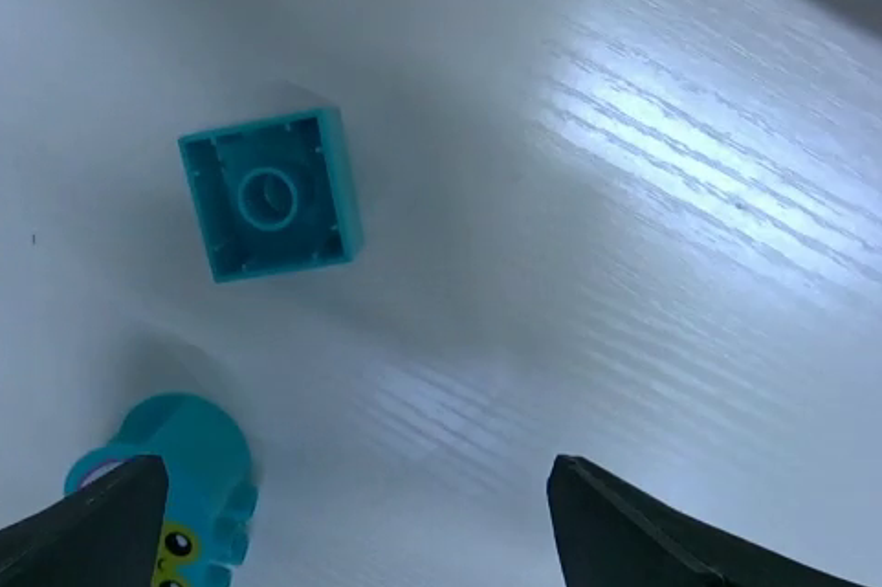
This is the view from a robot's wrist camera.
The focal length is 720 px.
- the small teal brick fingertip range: 0.06 meters.
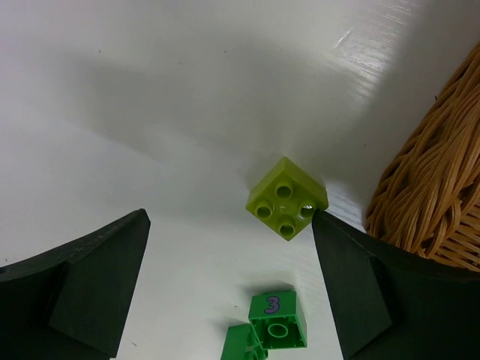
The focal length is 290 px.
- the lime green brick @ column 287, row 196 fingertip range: 0.03 meters.
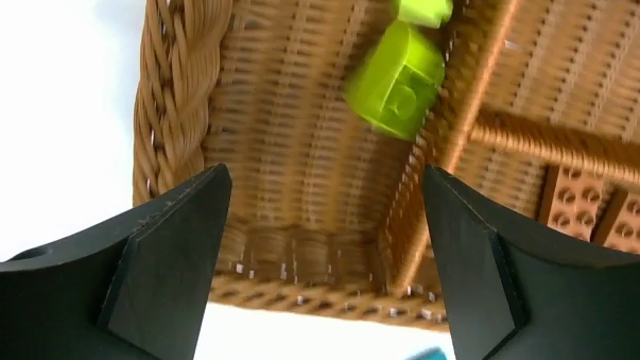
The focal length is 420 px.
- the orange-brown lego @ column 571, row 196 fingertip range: 0.18 meters.
